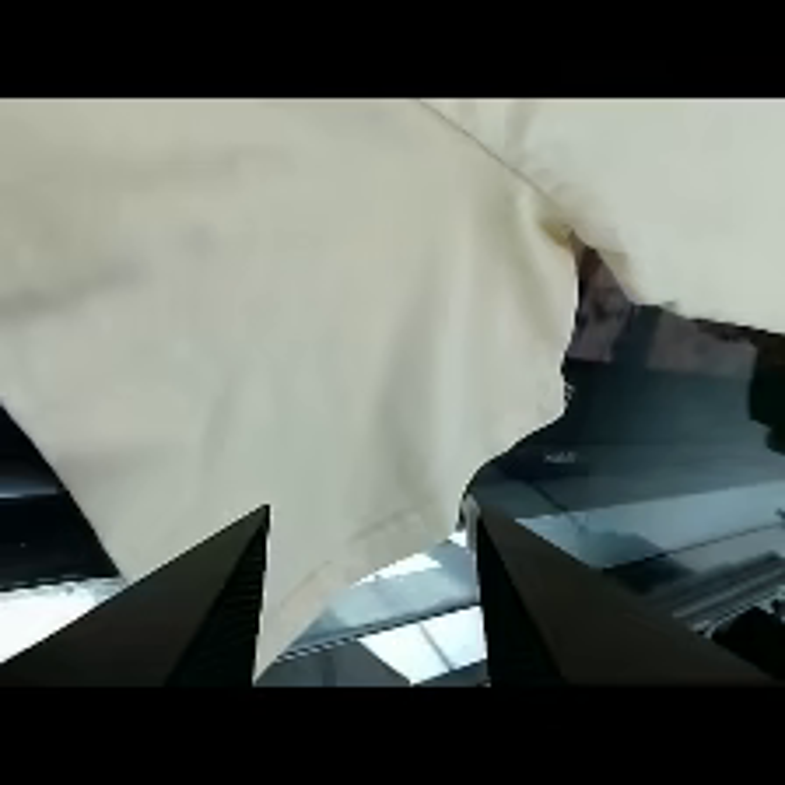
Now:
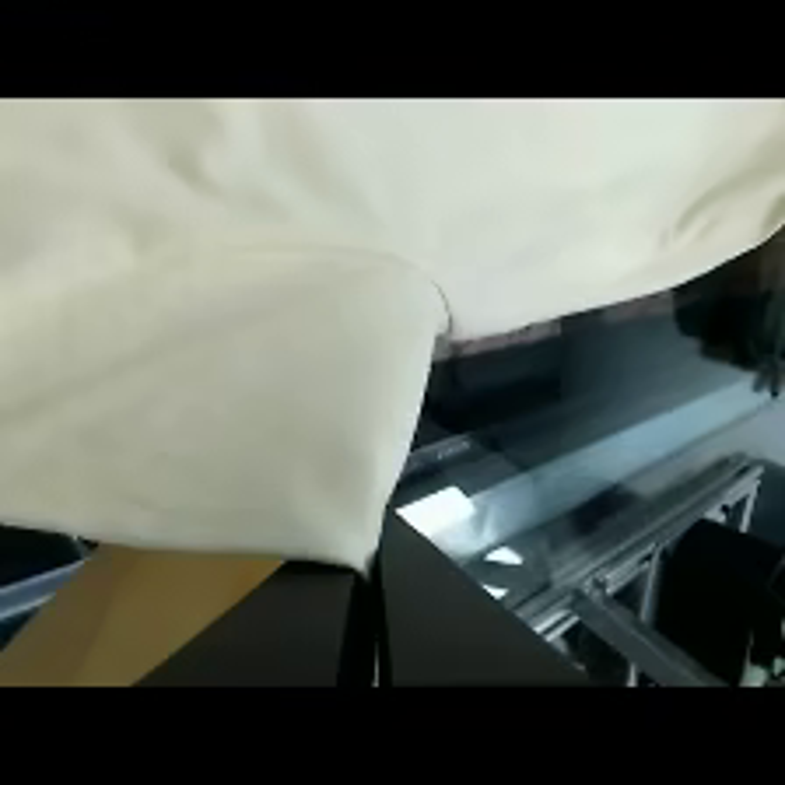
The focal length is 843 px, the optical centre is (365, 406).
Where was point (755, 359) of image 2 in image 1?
out of view
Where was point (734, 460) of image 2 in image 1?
[780, 560]
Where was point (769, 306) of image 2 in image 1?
out of view
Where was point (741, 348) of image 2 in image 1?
out of view
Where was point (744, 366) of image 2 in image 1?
out of view
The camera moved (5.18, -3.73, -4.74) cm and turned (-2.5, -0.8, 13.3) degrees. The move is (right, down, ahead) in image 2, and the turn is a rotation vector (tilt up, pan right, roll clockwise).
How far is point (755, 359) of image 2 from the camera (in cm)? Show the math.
Same point in image 1: out of view, so can't triangulate
Estimated depth: about 75.8 cm
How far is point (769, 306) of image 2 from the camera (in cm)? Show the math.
Same point in image 1: out of view, so can't triangulate
Estimated depth: about 74.4 cm
